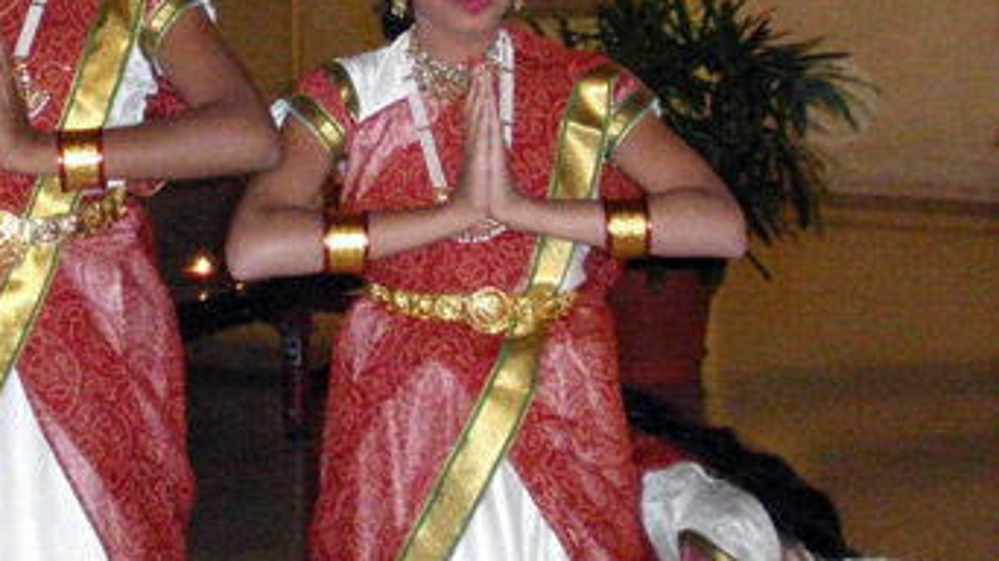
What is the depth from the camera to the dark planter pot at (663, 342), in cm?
659.8
